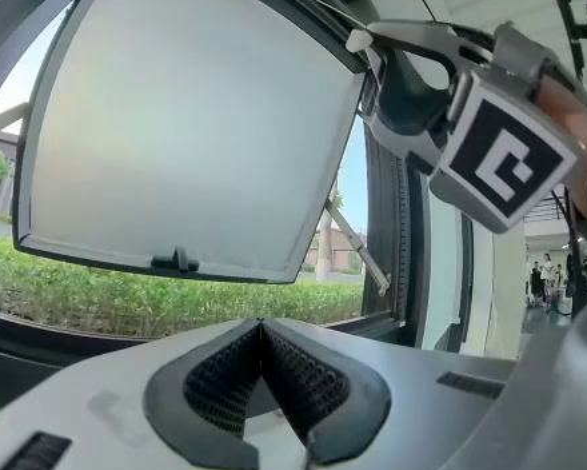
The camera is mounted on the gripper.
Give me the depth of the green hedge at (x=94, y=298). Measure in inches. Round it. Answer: 28
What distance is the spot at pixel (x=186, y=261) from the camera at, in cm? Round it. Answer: 38
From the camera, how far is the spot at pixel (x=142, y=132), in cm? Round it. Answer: 32
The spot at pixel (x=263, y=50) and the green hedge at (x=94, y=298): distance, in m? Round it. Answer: 1.30
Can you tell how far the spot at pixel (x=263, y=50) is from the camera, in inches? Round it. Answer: 16
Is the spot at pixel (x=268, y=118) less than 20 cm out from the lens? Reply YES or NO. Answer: NO
